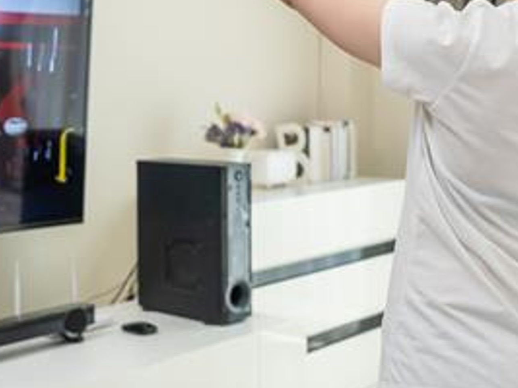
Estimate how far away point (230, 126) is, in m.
3.674
